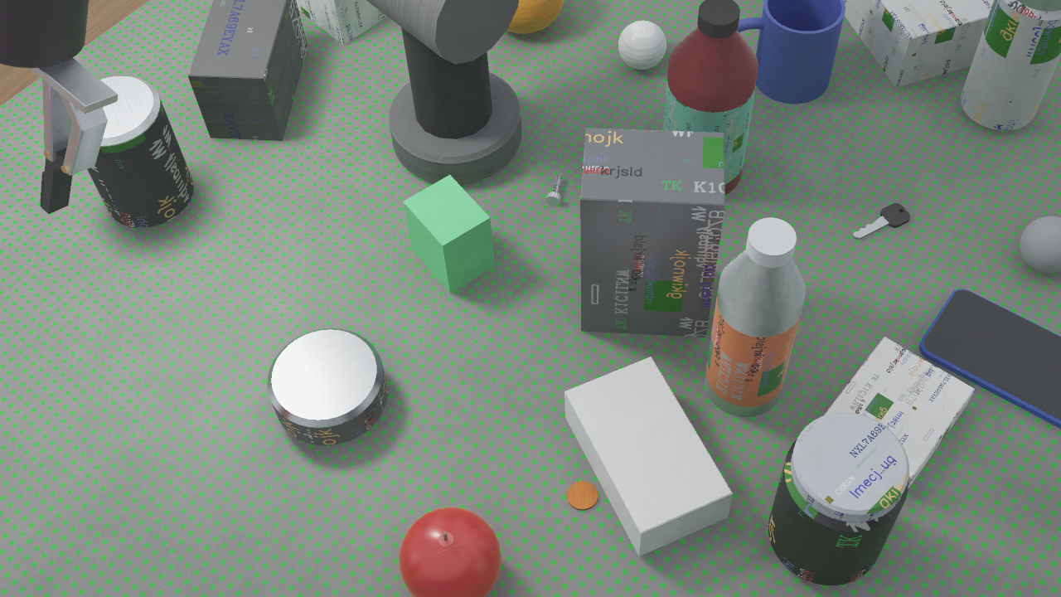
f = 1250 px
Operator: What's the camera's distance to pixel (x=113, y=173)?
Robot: Pixel (x=113, y=173) sits about 976 mm away.
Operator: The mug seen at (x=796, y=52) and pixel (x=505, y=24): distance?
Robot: About 258 mm.
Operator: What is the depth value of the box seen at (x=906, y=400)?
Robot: Around 890 mm.
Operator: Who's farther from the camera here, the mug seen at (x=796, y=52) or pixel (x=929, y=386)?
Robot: I think the mug seen at (x=796, y=52).
